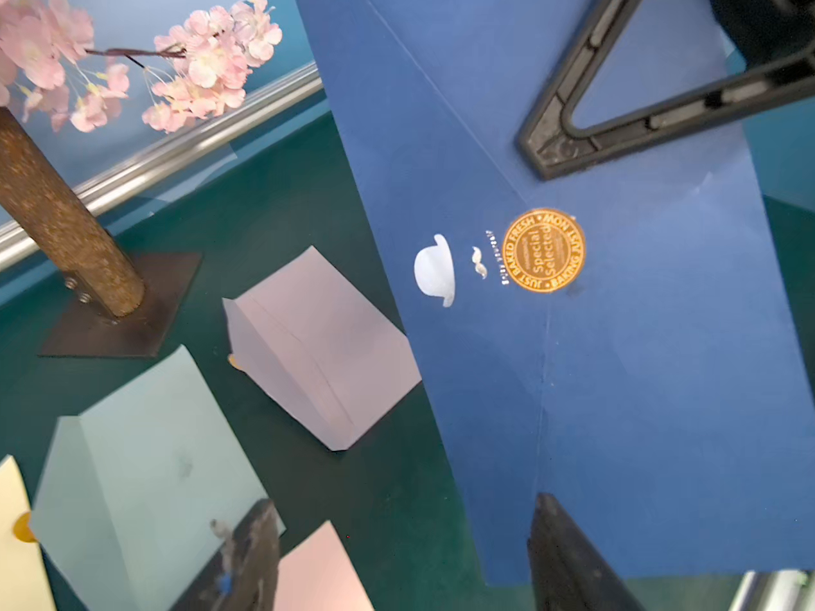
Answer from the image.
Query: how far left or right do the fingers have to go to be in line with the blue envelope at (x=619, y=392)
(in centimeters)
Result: 6.6 centimeters to the right
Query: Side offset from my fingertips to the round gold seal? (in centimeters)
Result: 4.3 centimeters to the right
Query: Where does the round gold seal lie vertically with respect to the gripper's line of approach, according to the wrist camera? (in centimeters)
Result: 3.1 centimeters up
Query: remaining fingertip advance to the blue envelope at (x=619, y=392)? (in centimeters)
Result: 3.8 centimeters
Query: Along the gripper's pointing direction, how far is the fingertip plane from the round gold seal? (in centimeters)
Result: 5.8 centimeters
